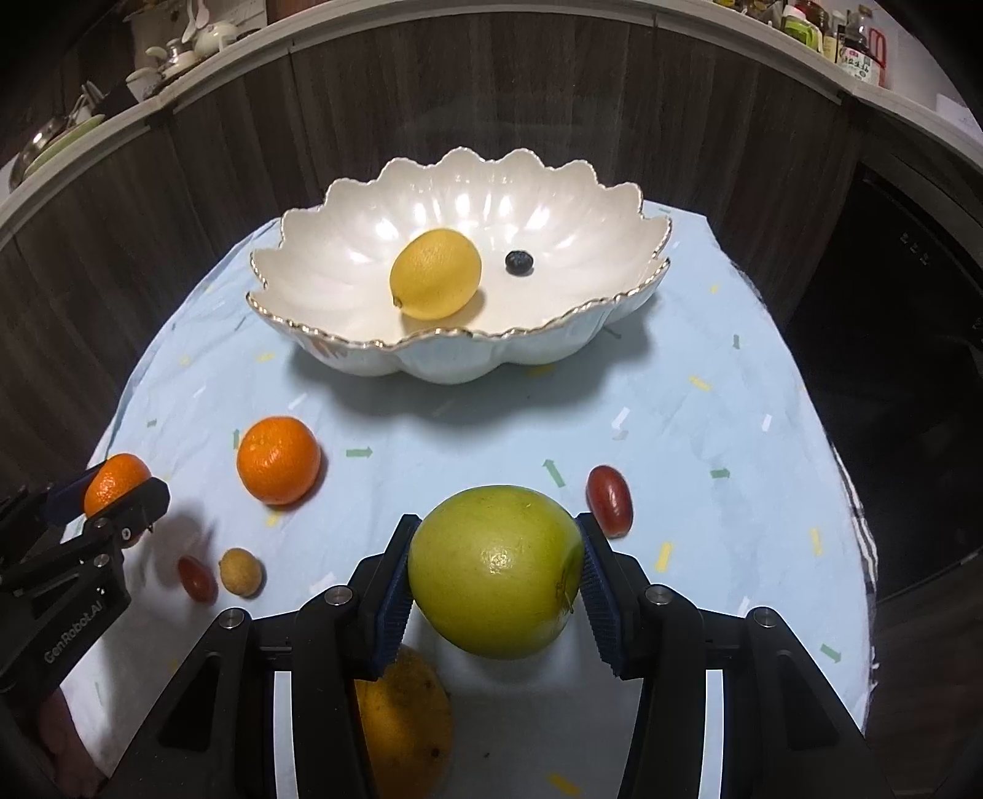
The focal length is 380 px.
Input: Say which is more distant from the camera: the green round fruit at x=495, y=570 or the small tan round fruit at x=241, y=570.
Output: small tan round fruit
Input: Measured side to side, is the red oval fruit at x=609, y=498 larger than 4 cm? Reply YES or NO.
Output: NO
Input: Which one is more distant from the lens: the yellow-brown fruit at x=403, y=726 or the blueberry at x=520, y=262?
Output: blueberry
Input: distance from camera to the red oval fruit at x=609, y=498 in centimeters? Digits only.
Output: 15.7
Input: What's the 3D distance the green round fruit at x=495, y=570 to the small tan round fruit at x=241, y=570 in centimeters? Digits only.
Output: 13.1
